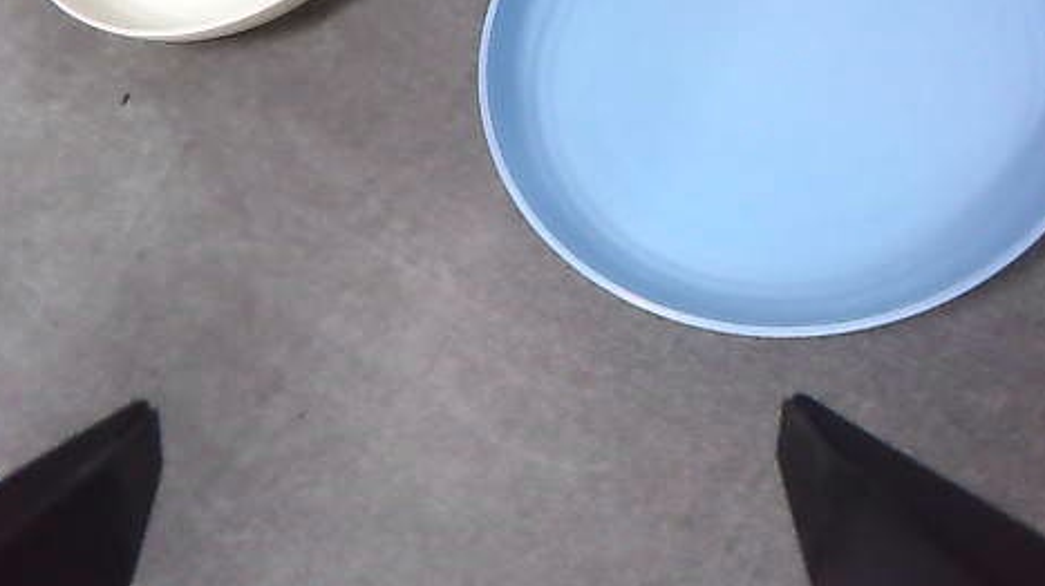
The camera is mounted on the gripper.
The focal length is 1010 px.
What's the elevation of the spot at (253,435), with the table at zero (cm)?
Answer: 0.0 cm
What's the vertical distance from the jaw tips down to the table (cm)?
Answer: 21.0 cm
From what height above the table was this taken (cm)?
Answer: 33.1 cm
